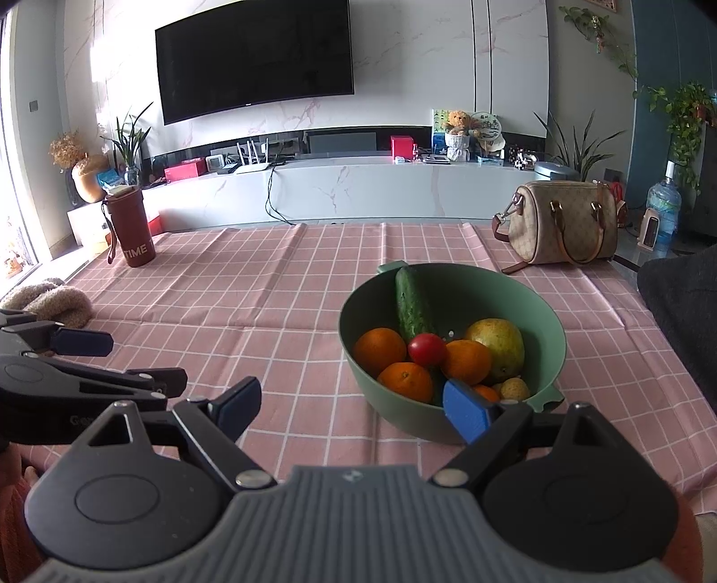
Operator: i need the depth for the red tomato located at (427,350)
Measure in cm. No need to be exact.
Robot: 25 cm.
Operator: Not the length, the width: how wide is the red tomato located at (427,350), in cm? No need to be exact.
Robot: 3 cm.
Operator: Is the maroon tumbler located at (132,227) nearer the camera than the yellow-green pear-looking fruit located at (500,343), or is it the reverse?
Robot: The yellow-green pear-looking fruit.
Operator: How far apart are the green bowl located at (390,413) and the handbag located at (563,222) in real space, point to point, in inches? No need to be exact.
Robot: 17 in.
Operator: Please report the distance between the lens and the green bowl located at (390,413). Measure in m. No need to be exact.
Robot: 0.23 m.
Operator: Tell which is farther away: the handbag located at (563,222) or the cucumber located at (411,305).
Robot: The handbag.
